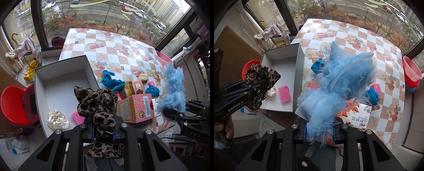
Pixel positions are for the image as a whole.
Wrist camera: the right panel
Seen from the camera, of the surface at (311, 80) and the white printed packet at (358, 118) the further one is the surface at (311, 80).
Measured from the camera, the surface at (318, 34) is 41.7 centimeters away.
Measured point to point, the white printed packet at (358, 118) and the surface at (366, 135) are 21.8 centimeters apart.
The distance from the surface at (384, 123) to the surface at (282, 108) is 50.8 centimeters.
As for the surface at (384, 123) and the surface at (332, 129), the farther away is the surface at (384, 123).
In the comparison between the surface at (282, 108) and the surface at (366, 135), the closer to the camera is the surface at (366, 135).
In the real scene, the surface at (318, 34) and the surface at (332, 78) are separated by 46.8 centimeters, point to point.
